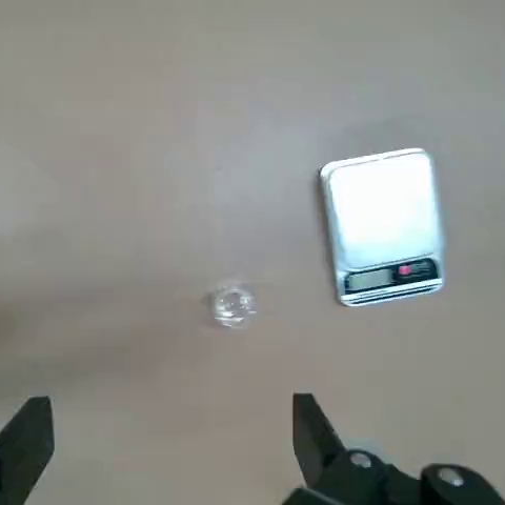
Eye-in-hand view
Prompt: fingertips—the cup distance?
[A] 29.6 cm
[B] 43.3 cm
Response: B

